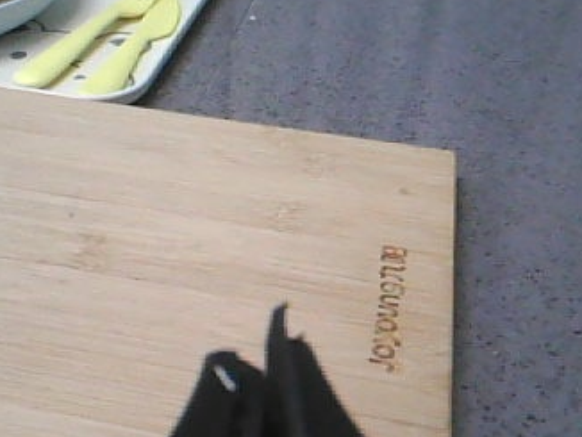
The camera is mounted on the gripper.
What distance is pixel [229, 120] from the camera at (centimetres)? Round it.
The camera is 47 cm from pixel [229, 120].
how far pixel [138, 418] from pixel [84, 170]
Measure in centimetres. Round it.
I get 15 cm.
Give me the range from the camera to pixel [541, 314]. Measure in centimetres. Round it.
36 cm from the camera.
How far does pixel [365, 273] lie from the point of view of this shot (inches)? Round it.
Around 14 in.
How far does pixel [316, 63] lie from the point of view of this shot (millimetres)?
Roughly 536 mm.
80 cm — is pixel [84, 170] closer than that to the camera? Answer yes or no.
Yes
